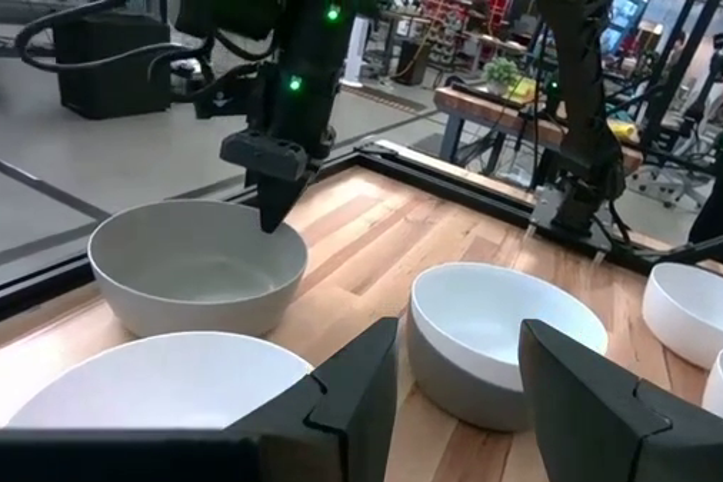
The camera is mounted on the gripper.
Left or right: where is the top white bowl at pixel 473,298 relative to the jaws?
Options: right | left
right

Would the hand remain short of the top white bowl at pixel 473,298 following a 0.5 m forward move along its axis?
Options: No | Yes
No

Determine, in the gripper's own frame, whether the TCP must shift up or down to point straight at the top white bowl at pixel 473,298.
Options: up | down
down

